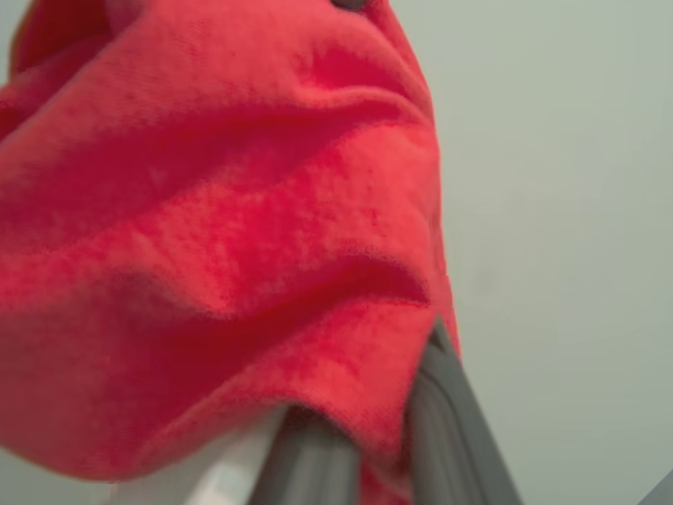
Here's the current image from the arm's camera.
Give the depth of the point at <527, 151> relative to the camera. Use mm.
584

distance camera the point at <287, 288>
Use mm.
86

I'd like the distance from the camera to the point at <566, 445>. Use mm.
630

